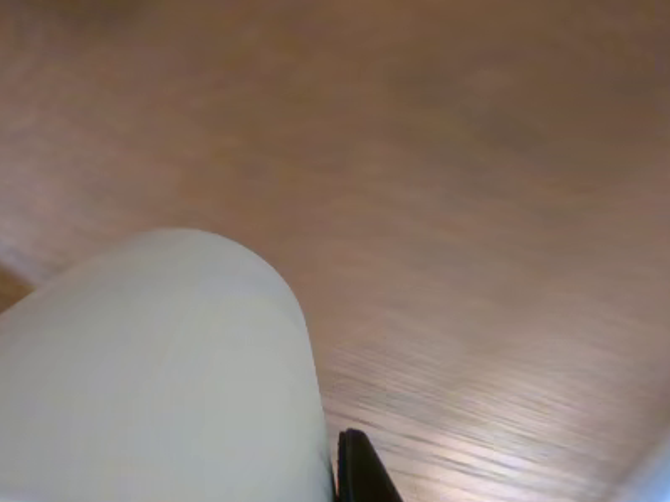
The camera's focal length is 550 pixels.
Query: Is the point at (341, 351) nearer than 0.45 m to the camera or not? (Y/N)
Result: Y
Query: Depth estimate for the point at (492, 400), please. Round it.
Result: It's roughly 0.24 m from the lens.
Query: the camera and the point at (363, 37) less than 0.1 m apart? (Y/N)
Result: N
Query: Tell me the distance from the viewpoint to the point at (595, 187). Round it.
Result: 0.20 m.
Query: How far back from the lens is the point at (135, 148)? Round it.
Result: 0.19 m.
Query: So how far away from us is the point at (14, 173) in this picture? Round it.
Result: The depth is 0.20 m.
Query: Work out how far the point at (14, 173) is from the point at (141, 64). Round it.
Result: Around 0.06 m.
